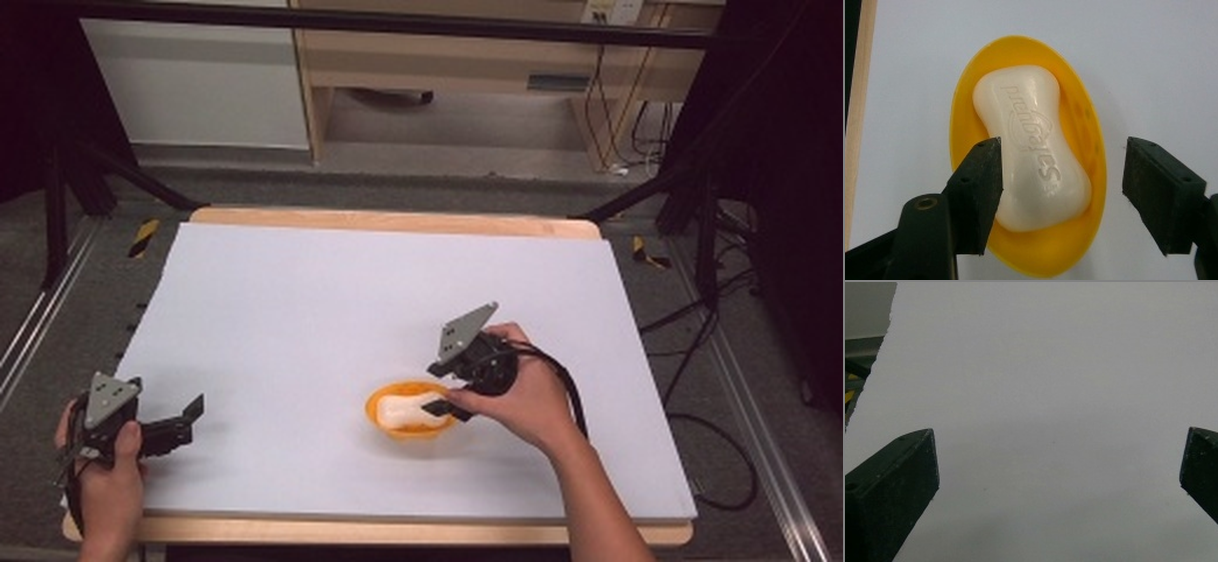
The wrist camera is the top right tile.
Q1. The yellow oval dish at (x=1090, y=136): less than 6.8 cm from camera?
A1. no

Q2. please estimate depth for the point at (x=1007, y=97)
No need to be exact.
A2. 13 cm

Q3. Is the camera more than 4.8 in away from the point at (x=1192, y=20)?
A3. yes

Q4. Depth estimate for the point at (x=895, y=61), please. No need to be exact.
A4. 21 cm

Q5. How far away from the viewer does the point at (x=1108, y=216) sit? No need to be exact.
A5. 17 cm

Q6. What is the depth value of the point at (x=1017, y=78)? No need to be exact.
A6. 14 cm

